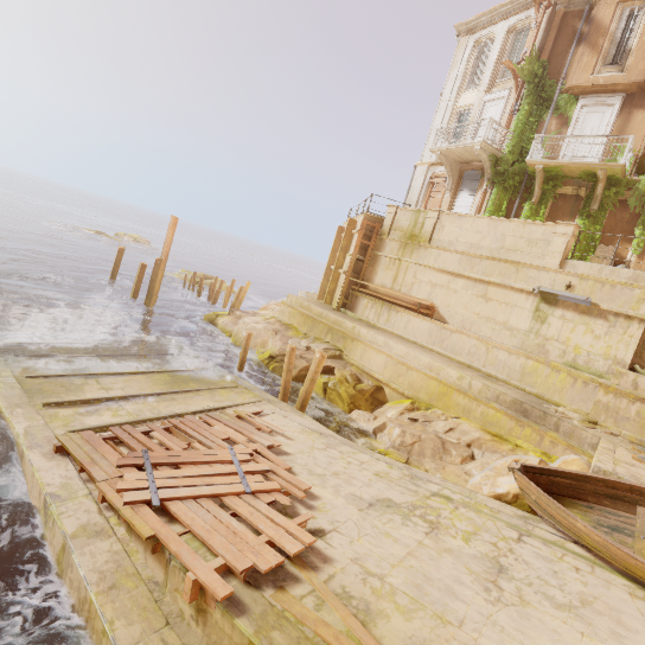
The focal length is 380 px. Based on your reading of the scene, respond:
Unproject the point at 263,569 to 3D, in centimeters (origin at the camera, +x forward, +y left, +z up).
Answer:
(488, 74, -306)

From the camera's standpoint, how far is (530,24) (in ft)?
62.5

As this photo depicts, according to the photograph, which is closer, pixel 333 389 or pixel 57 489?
pixel 57 489

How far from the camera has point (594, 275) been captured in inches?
469

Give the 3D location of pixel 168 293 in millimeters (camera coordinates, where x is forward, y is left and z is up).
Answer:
(29996, 12320, 2392)

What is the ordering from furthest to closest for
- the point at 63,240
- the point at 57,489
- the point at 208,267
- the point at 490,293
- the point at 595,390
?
the point at 208,267
the point at 63,240
the point at 490,293
the point at 595,390
the point at 57,489

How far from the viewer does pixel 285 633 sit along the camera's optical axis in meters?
4.28

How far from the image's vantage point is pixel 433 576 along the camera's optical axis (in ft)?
18.4

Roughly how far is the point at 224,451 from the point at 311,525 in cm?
248

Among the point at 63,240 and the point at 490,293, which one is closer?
the point at 490,293

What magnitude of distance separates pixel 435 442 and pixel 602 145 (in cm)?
1538

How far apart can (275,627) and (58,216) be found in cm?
8071

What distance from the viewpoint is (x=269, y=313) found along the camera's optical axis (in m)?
22.7

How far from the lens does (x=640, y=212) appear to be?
50.9 ft

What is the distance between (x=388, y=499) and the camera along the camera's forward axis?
7588 mm

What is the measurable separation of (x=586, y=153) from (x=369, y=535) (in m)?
18.9

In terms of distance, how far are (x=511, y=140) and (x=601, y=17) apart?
583cm

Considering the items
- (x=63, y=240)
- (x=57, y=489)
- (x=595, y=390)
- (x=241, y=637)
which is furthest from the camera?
(x=63, y=240)

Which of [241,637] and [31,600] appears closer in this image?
[241,637]

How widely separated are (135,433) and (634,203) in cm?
1976

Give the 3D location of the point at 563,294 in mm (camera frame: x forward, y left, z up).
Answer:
(12129, -7594, 913)

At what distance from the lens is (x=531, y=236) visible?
13.5m

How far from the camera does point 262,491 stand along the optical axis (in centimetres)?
667
